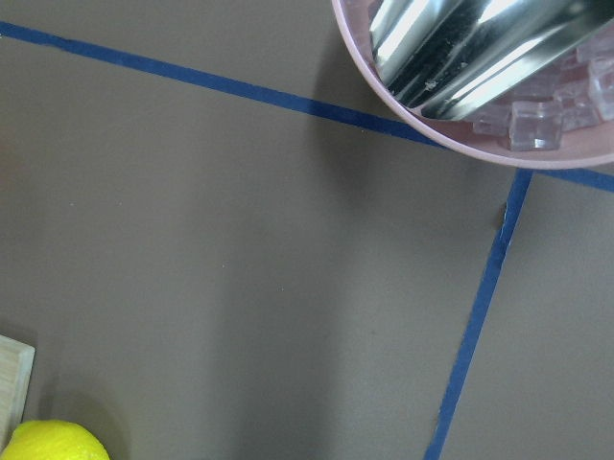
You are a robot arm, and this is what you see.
How far does the spot at pixel <185, 231> lie from the point of view of this shot?

About 325 millimetres

What's the range from the camera to the spot at pixel <341, 431>?

About 321 millimetres

how far away is the spot at pixel <127, 344> from the camera in this shot

About 338 millimetres

